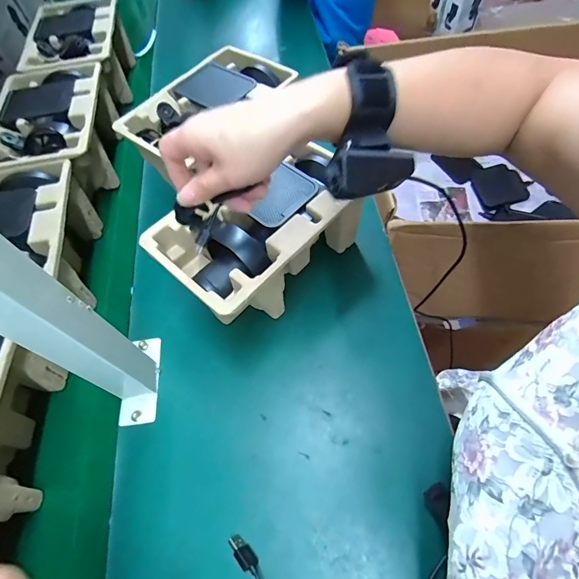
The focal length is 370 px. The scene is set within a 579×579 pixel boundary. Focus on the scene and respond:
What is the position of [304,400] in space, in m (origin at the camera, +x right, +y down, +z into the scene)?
(0.017, 0.122, 0.398)

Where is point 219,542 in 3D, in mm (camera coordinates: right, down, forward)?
(-65, 239, 340)

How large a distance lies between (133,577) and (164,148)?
37.6cm

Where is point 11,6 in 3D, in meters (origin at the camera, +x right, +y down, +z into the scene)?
(-0.558, -0.567, 0.801)

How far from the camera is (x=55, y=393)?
443 mm

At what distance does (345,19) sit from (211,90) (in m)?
0.542

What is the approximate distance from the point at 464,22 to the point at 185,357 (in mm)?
2360

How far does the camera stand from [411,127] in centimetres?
30.0

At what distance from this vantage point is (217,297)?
348 mm

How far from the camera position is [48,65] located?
612 mm

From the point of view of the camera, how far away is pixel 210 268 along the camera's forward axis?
0.400 m

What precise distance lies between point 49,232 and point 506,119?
0.458m

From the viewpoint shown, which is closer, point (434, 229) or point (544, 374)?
point (544, 374)

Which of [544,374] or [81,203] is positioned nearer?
[544,374]

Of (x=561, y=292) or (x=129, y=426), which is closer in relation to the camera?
(x=129, y=426)

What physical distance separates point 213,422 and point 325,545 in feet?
0.529

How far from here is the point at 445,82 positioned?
0.869ft

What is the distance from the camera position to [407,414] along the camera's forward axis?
37.6 cm

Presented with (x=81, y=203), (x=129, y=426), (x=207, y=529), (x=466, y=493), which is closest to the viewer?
(x=466, y=493)

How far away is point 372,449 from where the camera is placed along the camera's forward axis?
0.363m

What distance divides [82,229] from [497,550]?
58.0cm

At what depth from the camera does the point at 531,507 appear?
0.649 feet

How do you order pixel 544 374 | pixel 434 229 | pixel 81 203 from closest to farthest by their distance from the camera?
pixel 544 374 < pixel 434 229 < pixel 81 203
